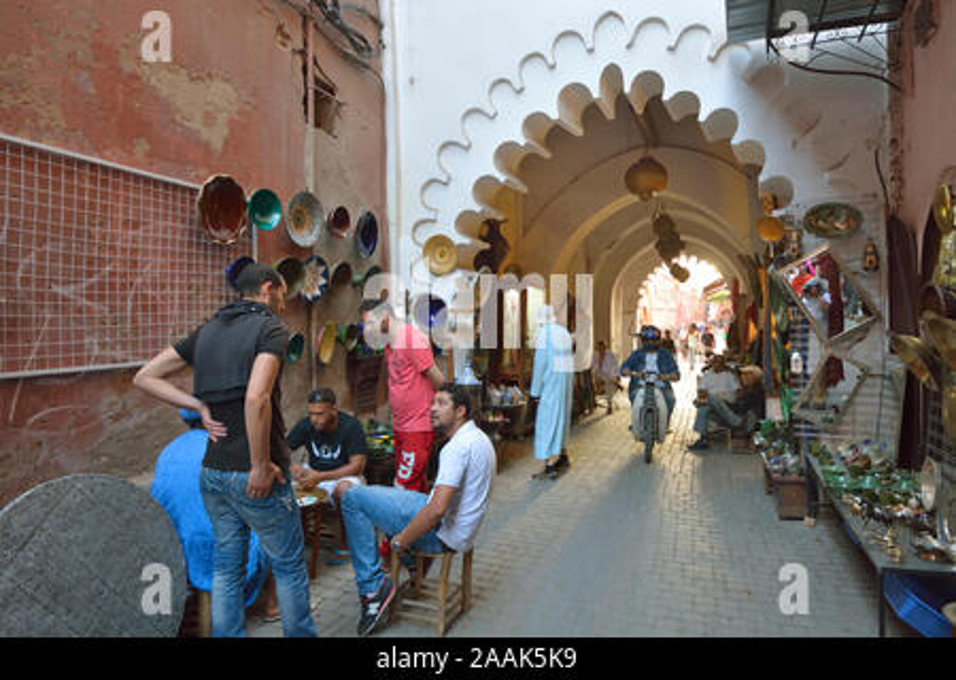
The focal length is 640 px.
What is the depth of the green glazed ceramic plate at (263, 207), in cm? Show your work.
Edge pixels: (265, 188), (265, 231)
Physical size ~ 30.8 cm
Apparent size = 231 - 188 = 43 px
Depth = focal length * physical size / apparent size = 640 * 30.8 / 43 = 458.4 cm
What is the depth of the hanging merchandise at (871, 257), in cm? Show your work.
Edge pixels: (870, 238), (870, 272)
Physical size ~ 26.2 cm
Apparent size = 272 - 238 = 34 px
Depth = focal length * physical size / apparent size = 640 * 26.2 / 34 = 493.2 cm
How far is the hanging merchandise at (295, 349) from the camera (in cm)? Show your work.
Edge pixels: (298, 332), (293, 363)
Physical size ~ 23.9 cm
Apparent size = sqrt((298 - 293)**2 + (363 - 332)**2) = 31 px
Depth = focal length * physical size / apparent size = 640 * 23.9 / 31 = 493.4 cm
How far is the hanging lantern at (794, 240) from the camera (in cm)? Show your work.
Edge pixels: (793, 228), (793, 256)
Physical size ~ 22.8 cm
Apparent size = 256 - 228 = 28 px
Depth = focal length * physical size / apparent size = 640 * 22.8 / 28 = 521.1 cm
